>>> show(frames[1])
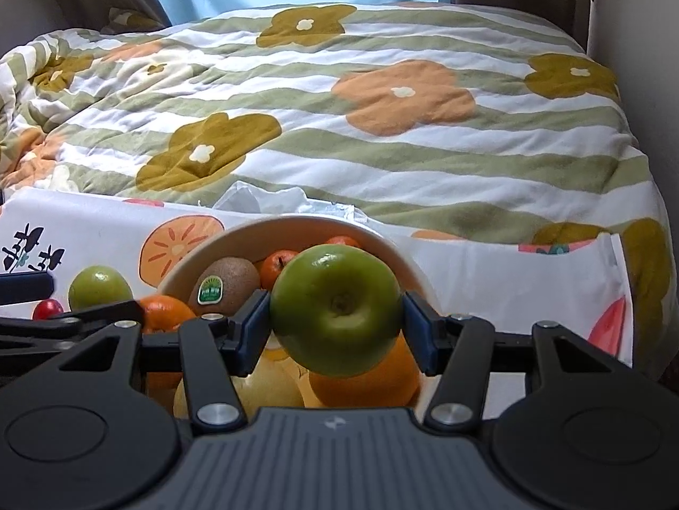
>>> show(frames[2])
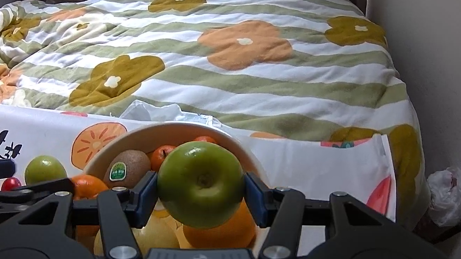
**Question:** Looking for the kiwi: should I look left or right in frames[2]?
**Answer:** Left

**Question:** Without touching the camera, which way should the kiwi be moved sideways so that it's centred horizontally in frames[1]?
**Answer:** Right

